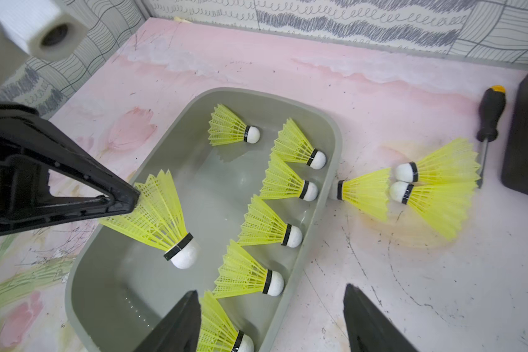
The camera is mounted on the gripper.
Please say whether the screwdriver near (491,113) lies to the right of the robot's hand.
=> yes
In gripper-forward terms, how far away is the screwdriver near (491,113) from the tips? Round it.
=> About 24 cm, forward only.
